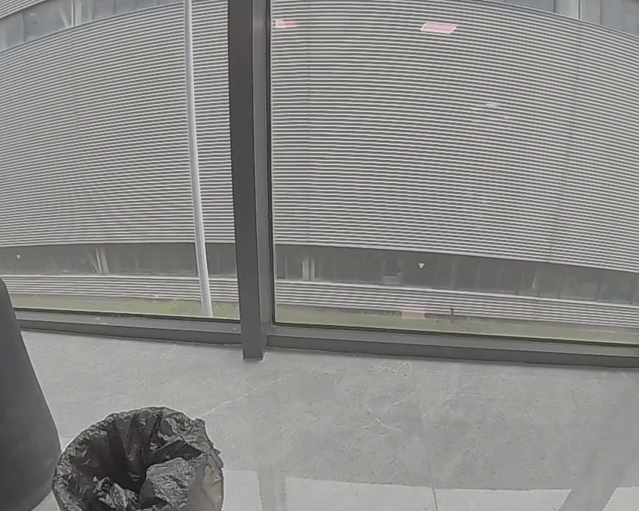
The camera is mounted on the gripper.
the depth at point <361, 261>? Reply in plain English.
Relative to the camera, point <361, 261> sits at a depth of 1112 millimeters.
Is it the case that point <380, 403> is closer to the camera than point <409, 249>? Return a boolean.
True
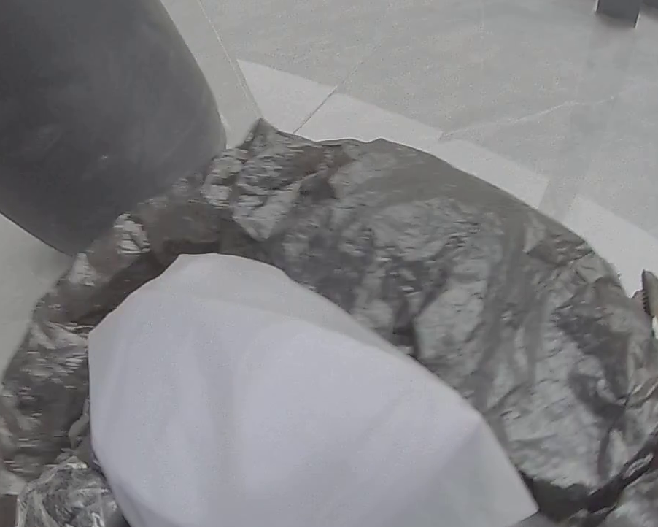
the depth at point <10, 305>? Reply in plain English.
Relative to the camera, point <10, 305> sits at a depth of 424 millimeters.
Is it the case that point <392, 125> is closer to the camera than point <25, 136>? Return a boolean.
False
